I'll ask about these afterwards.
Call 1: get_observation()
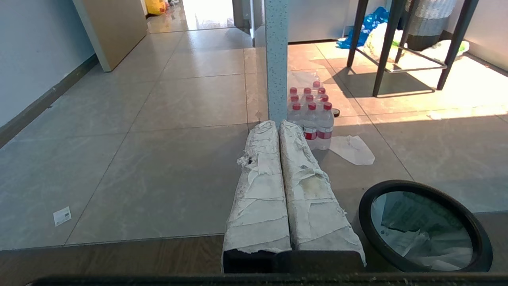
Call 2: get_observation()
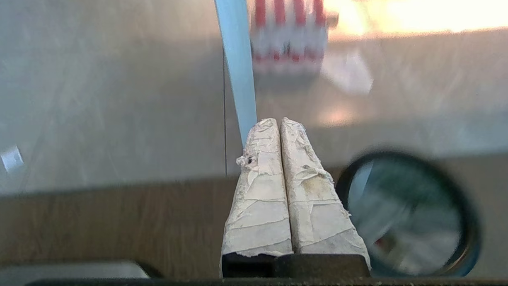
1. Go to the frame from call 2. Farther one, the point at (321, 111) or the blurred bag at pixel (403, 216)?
The point at (321, 111)
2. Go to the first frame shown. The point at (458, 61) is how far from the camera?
About 6.2 feet
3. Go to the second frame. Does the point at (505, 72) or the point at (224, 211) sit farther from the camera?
The point at (505, 72)
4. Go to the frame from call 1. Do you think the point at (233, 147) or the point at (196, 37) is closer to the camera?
The point at (233, 147)
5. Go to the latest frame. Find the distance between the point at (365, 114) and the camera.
About 3.0 feet
